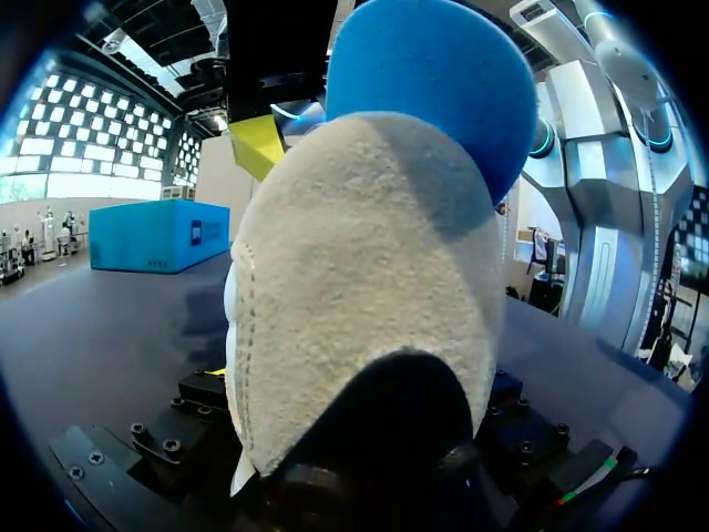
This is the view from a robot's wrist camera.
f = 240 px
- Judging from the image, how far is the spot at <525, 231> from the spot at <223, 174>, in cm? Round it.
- Just about 373 cm.
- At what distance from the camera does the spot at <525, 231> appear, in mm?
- The spot at <525, 231> sits about 2402 mm away.
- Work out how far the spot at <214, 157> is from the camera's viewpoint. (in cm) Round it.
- Depth: 210 cm.
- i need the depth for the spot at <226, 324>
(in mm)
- I'd say 206 mm.
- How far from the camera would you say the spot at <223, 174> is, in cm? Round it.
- The spot at <223, 174> sits about 216 cm away.
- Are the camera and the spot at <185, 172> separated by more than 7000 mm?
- No
